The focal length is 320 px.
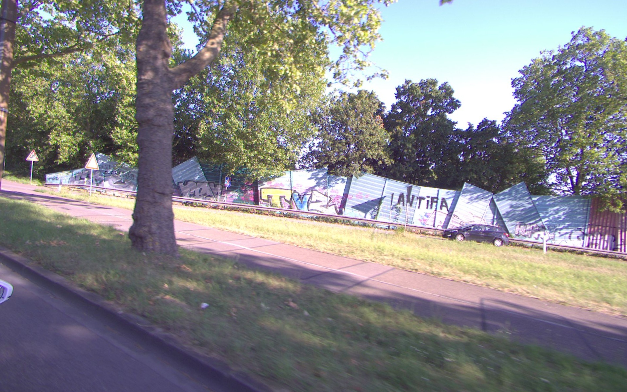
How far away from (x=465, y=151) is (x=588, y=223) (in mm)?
11799

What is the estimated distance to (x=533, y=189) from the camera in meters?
33.9

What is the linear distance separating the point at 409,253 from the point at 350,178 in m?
18.3

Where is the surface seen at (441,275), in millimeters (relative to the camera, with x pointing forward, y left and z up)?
(8455, -3316, -1783)

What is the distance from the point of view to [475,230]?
22.9m

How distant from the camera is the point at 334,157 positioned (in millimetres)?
30372

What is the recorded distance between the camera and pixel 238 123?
95.8 feet

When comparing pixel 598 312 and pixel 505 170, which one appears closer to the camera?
pixel 598 312

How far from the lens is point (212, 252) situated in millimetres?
8319

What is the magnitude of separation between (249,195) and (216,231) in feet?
60.5

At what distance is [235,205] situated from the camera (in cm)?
2863

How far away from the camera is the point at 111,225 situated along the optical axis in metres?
10.7

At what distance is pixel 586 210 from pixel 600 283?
850 inches

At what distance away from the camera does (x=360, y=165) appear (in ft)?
104

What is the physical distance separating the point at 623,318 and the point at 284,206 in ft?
81.5

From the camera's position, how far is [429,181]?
3255cm

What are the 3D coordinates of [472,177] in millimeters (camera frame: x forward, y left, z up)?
(29034, -14151, 2391)

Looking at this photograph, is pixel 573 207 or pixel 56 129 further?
pixel 56 129

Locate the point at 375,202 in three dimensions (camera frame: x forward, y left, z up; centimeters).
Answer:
(2893, -545, 21)

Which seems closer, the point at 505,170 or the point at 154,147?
the point at 154,147

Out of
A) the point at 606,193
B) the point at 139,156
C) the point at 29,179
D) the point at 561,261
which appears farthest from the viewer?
the point at 29,179

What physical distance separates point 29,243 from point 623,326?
10.6 meters

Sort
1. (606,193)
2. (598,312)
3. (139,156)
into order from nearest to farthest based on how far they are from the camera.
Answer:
1. (139,156)
2. (598,312)
3. (606,193)
